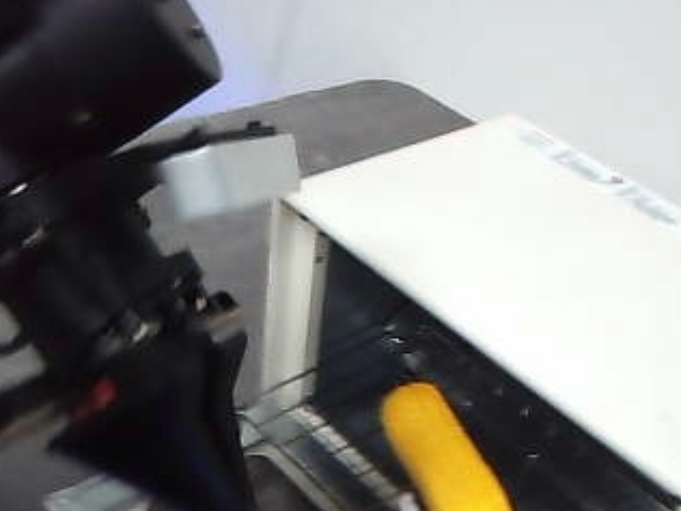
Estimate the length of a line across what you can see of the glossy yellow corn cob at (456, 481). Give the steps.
True size ≈ 4.1 cm
Edge pixels: (425, 502), (486, 462)
Apparent size = √((486 − 425)² + (502 − 462)²) = 73 px
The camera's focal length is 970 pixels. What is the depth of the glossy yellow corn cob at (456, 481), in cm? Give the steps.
Distance from the camera = focal length × true size / apparent size = 970 × 4.1 / 73 = 54.5 cm
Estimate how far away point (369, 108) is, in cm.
111.6
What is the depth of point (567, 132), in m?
1.040
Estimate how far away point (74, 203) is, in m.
0.353
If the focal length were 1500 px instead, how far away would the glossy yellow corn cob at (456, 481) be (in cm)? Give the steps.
Distance from the camera = focal length × true size / apparent size = 1500 × 4.1 / 73 = 84.2 cm
